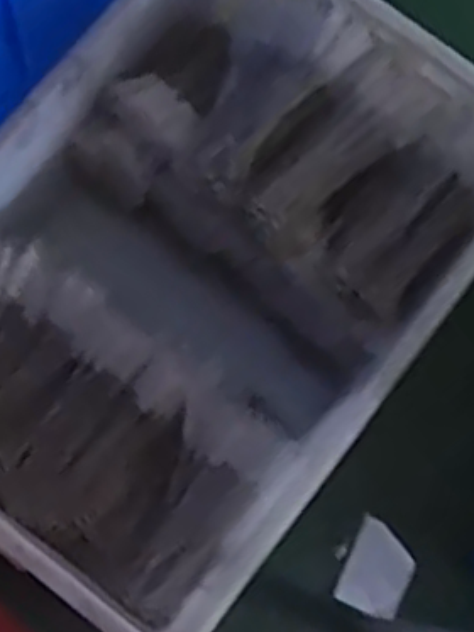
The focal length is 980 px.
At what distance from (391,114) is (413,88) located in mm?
29

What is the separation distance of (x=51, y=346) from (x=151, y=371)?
0.324ft

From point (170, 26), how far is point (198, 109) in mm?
89

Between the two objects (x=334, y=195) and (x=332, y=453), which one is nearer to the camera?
(x=332, y=453)

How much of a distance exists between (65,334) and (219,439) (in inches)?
6.75

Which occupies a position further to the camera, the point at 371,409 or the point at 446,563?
the point at 446,563

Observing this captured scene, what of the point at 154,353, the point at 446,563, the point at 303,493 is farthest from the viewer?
the point at 446,563

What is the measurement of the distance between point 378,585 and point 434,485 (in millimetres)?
137

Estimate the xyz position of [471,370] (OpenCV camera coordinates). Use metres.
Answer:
(0.260, 0.061, 1.104)

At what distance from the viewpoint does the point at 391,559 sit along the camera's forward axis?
40.48 inches

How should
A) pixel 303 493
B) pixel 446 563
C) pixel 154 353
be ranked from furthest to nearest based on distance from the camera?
pixel 446 563 → pixel 154 353 → pixel 303 493

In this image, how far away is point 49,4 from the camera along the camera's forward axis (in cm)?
86.6

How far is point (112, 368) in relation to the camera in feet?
2.96

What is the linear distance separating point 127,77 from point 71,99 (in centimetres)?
8.4

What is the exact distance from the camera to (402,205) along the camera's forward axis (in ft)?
2.98

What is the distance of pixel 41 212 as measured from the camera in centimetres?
102.4

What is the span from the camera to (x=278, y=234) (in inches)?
37.03

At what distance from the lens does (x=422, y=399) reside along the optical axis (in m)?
1.11

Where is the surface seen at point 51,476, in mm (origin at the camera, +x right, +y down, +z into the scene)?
(-172, 149, 891)

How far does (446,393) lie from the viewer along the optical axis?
111.0 centimetres

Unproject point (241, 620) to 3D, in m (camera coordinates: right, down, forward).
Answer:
(0.004, 0.317, 1.005)

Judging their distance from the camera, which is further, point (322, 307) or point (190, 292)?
point (190, 292)

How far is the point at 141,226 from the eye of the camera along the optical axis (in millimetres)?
1063
